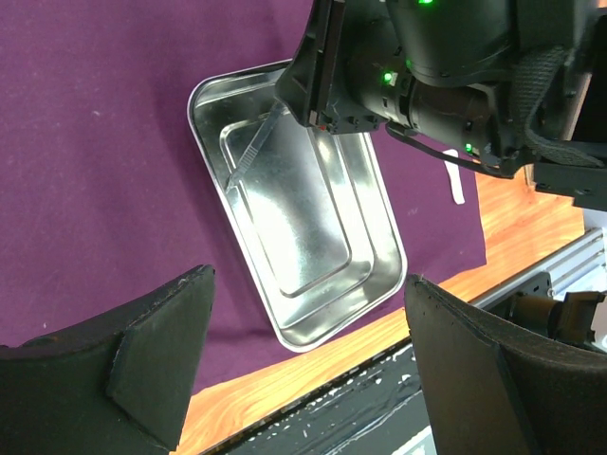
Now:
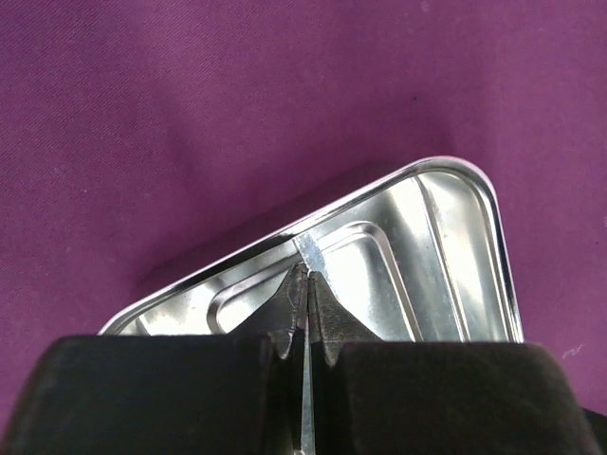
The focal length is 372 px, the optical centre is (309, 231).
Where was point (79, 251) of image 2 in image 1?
[160, 80]
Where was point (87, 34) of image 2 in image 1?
out of view
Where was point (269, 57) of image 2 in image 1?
[251, 15]
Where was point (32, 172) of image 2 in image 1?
[146, 38]
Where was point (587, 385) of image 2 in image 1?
[425, 235]
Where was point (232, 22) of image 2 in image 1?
out of view
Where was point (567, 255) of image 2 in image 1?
[396, 146]
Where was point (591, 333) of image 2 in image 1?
[419, 200]
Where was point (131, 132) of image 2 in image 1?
[192, 31]
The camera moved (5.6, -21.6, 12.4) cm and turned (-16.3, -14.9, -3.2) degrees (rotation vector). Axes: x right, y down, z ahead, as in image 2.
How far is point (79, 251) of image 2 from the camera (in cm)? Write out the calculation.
Same point in image 1: (160, 80)
Lens distortion: small
With the camera's turn undone = (160, 80) rotated by (16.3, 14.9, 3.2) degrees = (261, -54)
Shift in y = -54 - 251 = -305 px
Pixels from centre = -54 - 231 = -285 px
Depth = (focal length × move down - pixels from centre × move ahead) / shift = (372 × (-21.6) - (-285) × 12.4) / (-305) = (-8035.2 - (-3534)) / (-305) = -4501.2 / (-305) = 14.8 cm
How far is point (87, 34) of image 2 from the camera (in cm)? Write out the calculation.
Same point in image 1: out of view, so can't triangulate
Estimated depth ≈ 12.5 cm
